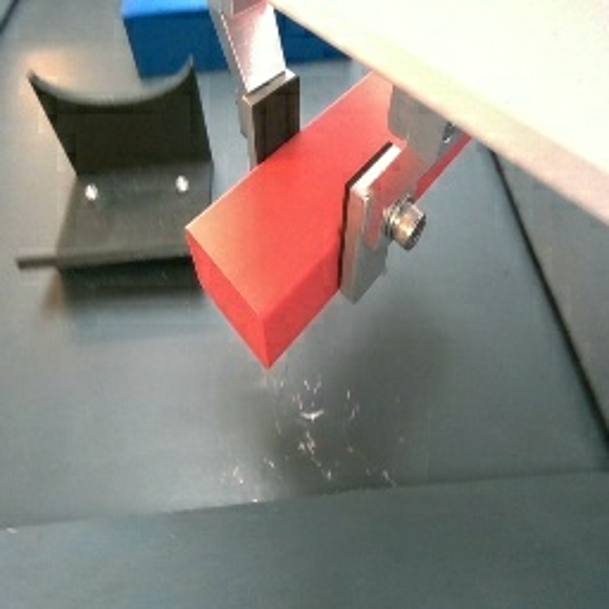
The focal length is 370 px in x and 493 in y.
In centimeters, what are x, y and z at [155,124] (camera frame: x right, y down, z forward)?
(-11.4, -10.8, 29.6)

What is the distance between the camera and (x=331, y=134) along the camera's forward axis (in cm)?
14.4

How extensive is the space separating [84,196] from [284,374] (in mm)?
209

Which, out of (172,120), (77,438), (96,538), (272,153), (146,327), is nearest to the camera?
(272,153)

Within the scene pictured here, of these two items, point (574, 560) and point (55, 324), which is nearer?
point (574, 560)

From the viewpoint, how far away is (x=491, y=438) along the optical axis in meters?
0.226

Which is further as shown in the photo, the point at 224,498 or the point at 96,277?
the point at 96,277

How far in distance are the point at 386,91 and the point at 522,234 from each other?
0.197 meters

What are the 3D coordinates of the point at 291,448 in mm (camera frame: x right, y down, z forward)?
(-4, 66, 227)

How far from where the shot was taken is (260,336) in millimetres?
115

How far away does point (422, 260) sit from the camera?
0.283m

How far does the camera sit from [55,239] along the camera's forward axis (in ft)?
0.987

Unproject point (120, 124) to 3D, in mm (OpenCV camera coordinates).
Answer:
(-141, -107, 294)

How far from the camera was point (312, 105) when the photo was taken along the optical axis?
36.5 cm

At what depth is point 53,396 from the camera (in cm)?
24.4

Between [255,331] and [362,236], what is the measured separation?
0.040 m

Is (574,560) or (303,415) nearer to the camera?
(574,560)

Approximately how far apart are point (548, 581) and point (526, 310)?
0.494 feet

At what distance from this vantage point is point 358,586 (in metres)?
0.157

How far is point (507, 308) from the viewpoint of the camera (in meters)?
0.264

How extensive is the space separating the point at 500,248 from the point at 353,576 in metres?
0.220

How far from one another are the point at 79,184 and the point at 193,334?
0.157 m

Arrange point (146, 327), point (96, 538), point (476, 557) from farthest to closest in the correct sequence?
point (146, 327)
point (96, 538)
point (476, 557)
